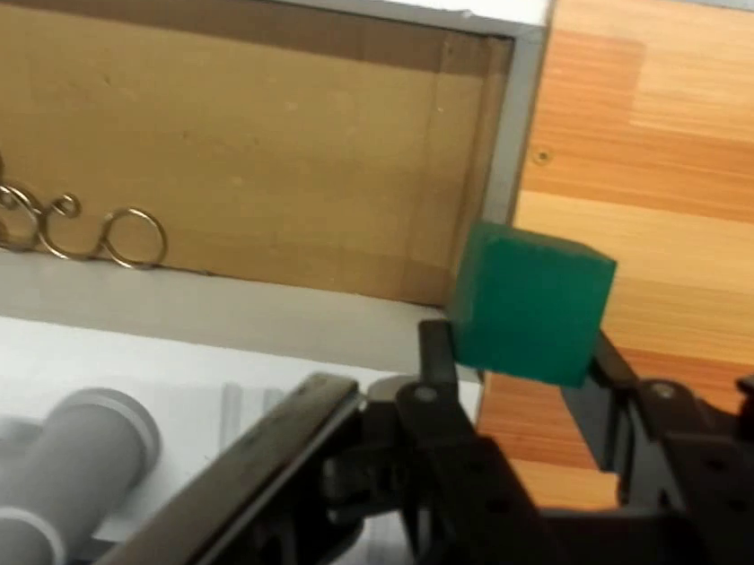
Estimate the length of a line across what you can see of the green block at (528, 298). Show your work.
True span ≈ 3.2 cm
Opposite edges: (509, 374), (545, 236)
Span in pixels = √((545 - 509)² + (374 - 236)²) = 143 px
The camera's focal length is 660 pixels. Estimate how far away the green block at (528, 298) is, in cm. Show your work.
Distance = focal length · true span / span in pixels = 660 · 3.2 / 143 = 14.8 cm
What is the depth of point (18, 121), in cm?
34.6
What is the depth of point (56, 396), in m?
0.293
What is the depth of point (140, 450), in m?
0.289
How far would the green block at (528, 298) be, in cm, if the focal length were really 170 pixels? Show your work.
Distance = focal length · true span / span in pixels = 170 · 3.2 / 143 = 3.8 cm
